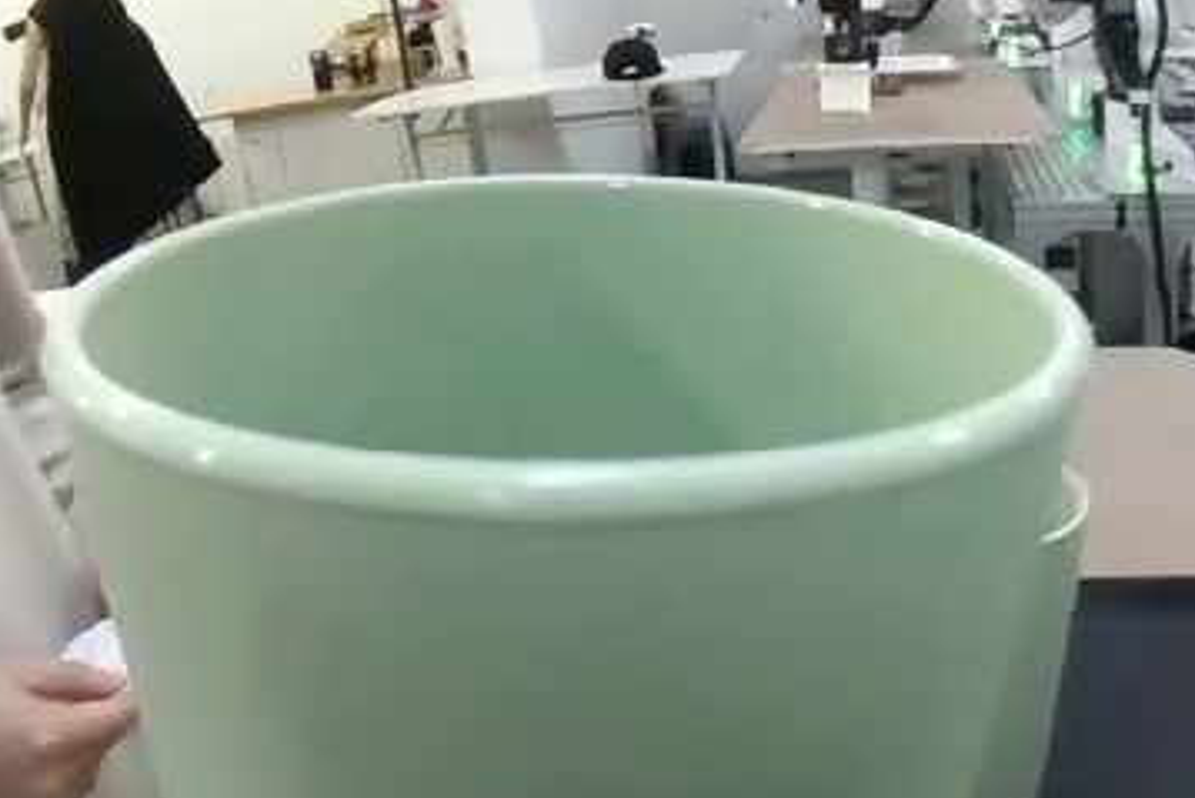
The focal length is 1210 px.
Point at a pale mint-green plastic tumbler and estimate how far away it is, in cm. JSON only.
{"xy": [569, 535], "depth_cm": 5.8}
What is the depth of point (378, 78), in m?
4.100
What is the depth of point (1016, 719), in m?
0.461
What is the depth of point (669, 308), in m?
0.118
